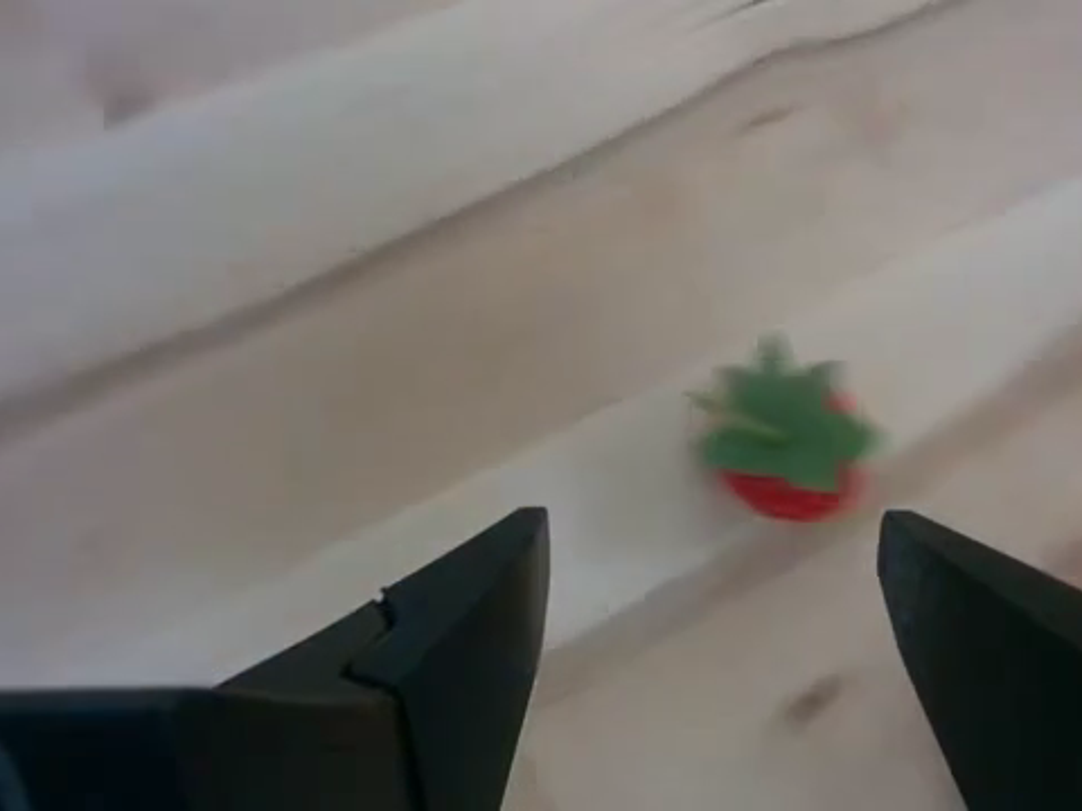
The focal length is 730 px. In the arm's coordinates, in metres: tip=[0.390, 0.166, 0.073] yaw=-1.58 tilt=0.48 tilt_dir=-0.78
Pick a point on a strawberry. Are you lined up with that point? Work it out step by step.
Strawberry: pixel (787, 442)
Spot straight below the gripper: (606, 494)
Error right in the image ≈ 0.030 m
Error up in the image ≈ 0.012 m
Image right, in the arm's axes = (cos(yaw), sin(yaw)) = (cos(-1.58), sin(-1.58)) = (-0.009, -1.000)
Image up, in the arm's axes = (-sin(yaw), cos(yaw)) = (1.000, -0.009)
Move = error right * image right + error up * image up = 0.030 * (-0.009, -1.000) + 0.012 * (1.000, -0.009) = (0.012, -0.030) m
New position = tip + move = (0.390, 0.166) + (0.012, -0.030) = (0.402, 0.136) m
Distance to move = sqrt(0.012^2 + (-0.030)^2) = 0.032 m
Lined up (within 0.02 m)? 0.032 >= 0.02, so no
